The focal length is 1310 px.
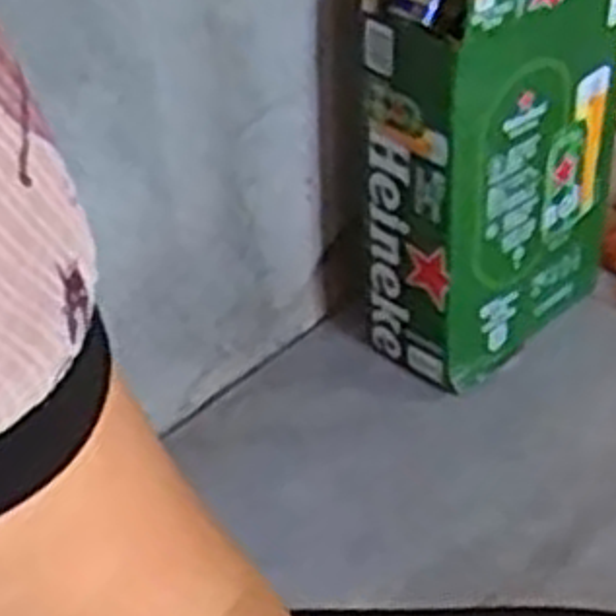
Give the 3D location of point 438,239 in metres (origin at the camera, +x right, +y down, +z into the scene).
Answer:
(0.128, -0.067, 1.280)

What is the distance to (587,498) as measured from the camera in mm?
1307

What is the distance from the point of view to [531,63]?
47.70 inches

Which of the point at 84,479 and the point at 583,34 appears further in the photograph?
the point at 583,34

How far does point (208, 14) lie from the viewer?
116.3 cm

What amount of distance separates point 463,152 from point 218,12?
0.257 meters

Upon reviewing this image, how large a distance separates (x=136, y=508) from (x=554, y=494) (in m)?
1.060

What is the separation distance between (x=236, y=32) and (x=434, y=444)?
1.598 feet

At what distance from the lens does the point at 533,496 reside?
1323 mm

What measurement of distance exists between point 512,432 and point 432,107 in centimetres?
37.8

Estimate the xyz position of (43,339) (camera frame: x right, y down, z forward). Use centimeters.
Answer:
(-5.2, 0.6, 26.2)

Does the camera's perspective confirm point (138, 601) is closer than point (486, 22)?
Yes

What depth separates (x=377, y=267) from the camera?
1362 millimetres

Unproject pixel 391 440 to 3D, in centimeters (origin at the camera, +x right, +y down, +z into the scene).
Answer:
(8.9, 13.9, 138.7)

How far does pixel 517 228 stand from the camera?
1.336 metres

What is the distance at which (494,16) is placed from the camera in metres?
1.133

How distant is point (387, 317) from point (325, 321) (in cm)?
9.1

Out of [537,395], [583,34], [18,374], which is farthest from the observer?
[537,395]

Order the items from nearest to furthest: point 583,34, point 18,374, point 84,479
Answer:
point 18,374 < point 84,479 < point 583,34

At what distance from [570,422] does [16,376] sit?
116.3cm

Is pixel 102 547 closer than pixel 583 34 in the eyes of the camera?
Yes

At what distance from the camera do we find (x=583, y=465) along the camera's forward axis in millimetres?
1331

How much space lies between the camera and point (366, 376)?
1.443 m
